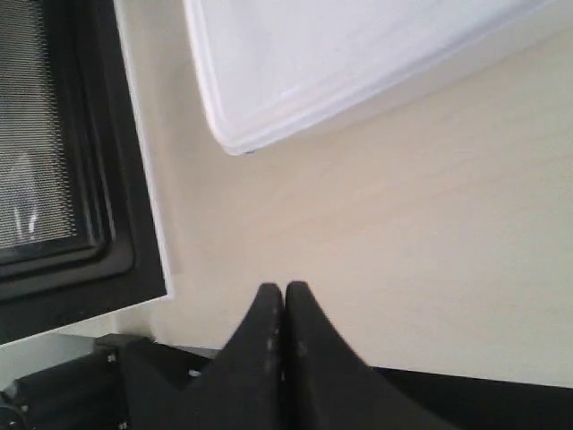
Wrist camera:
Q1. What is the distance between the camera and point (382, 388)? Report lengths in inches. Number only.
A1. 2.8

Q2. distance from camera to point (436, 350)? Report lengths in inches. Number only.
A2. 8.6

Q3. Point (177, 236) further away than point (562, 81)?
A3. Yes

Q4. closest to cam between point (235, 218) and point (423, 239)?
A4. point (423, 239)

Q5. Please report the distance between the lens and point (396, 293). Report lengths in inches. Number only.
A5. 9.2

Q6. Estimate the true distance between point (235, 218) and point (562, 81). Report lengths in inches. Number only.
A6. 9.1

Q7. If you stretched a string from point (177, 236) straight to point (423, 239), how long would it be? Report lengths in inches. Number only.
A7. 10.2

